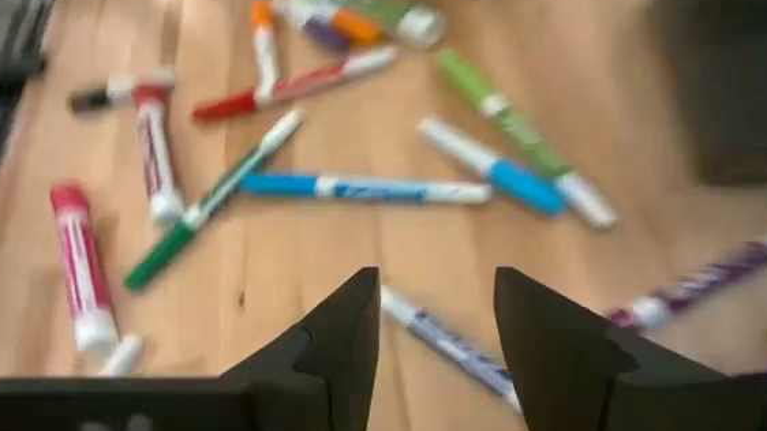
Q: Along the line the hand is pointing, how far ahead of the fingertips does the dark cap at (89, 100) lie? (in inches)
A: 9.2 inches
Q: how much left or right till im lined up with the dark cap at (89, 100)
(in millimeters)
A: Left by 235 millimeters
